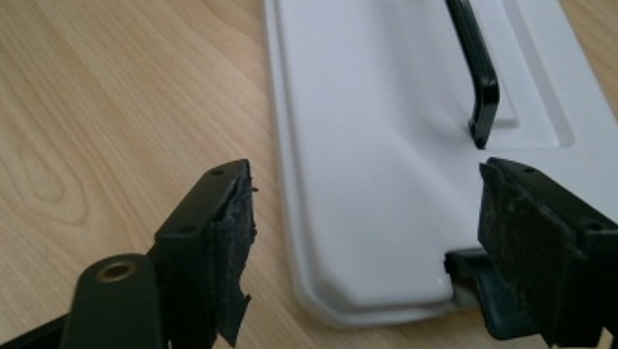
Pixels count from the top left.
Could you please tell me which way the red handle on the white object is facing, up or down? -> The handle is black, and it faces up.
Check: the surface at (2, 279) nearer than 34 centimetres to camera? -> yes
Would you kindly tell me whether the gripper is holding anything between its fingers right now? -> No, the gripper's fingers are open and not gripping anything.
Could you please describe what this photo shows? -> A white plastic case or lid with a black handle and a black latch-like piece at its edge rests on a light wood-grain surface. Two black gripper fingers with rough, worn-looking pads reach in from the left and right.
